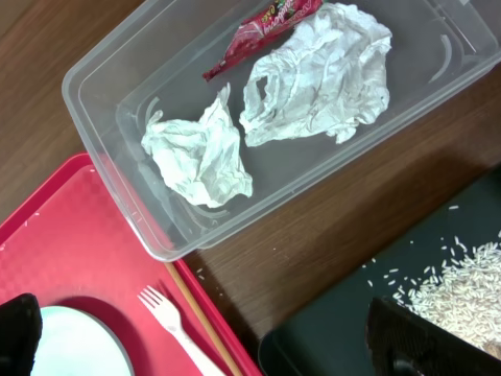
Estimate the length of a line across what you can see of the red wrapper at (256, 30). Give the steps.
Physical size ≈ 3.0 cm
Endpoints: (249, 19), (266, 44)
Size in the image = √((266 − 249)² + (44 − 19)²) = 30 px
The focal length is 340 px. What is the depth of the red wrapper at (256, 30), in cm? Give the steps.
Depth = focal length × physical size ÷ size in the image = 340 × 3.0 ÷ 30 = 34.0 cm
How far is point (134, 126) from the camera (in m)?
0.374
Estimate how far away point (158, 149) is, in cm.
34.2
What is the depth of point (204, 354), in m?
0.346
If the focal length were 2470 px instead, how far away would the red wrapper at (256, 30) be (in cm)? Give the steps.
Depth = focal length × physical size ÷ size in the image = 2470 × 3.0 ÷ 30 = 247.0 cm
